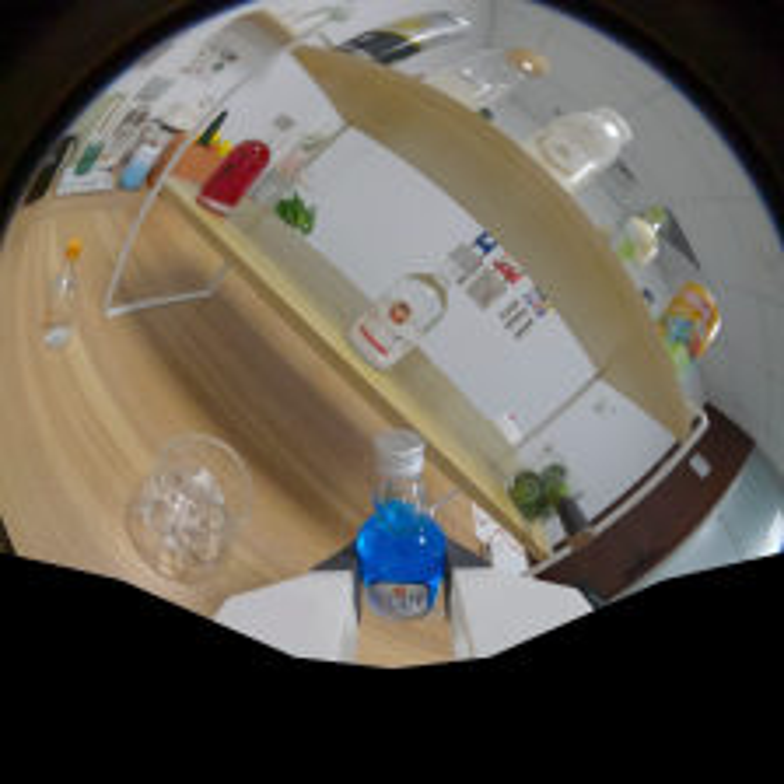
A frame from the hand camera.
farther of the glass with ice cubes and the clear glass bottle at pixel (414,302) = clear glass bottle
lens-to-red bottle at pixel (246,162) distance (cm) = 15.8
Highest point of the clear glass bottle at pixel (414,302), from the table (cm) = 23.3
